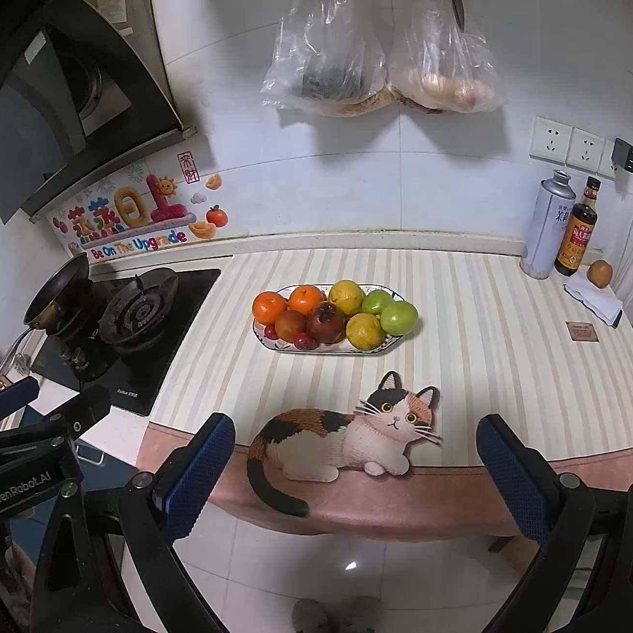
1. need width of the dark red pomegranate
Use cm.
5.8 cm
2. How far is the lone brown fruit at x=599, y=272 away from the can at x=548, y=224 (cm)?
21.2 cm
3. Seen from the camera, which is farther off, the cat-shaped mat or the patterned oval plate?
the patterned oval plate
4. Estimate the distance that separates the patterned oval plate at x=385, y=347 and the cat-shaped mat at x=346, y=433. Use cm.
14.7 cm
